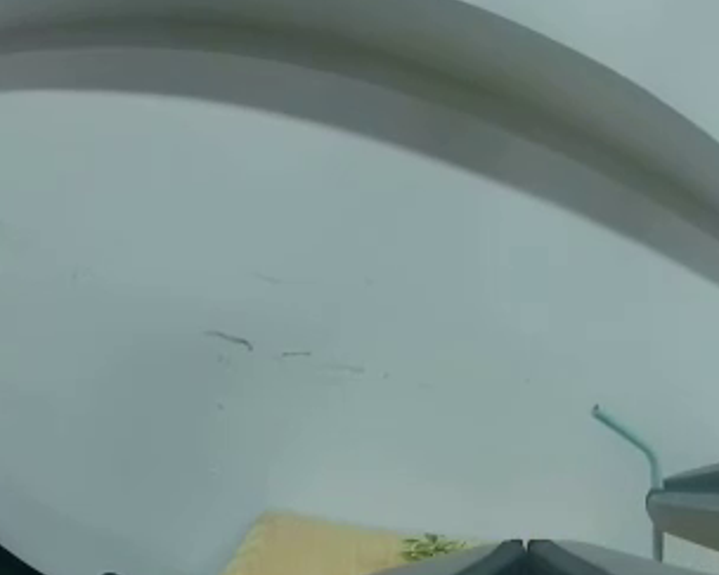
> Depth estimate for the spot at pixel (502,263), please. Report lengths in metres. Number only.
0.543
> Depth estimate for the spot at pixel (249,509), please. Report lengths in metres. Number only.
0.527
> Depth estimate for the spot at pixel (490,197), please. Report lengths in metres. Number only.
0.561
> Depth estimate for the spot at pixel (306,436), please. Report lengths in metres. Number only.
0.533
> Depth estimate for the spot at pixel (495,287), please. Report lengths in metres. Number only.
0.538
